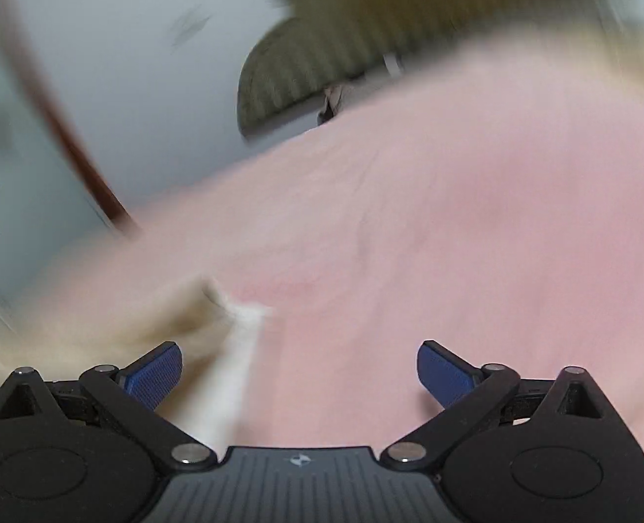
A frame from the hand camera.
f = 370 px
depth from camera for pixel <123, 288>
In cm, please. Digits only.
57
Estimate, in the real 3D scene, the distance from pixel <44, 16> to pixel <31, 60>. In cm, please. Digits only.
24
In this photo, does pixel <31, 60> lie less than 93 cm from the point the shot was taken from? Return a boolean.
False
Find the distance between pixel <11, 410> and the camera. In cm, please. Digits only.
6
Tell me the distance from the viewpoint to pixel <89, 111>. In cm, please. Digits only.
138
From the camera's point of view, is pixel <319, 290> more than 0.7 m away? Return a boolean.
False
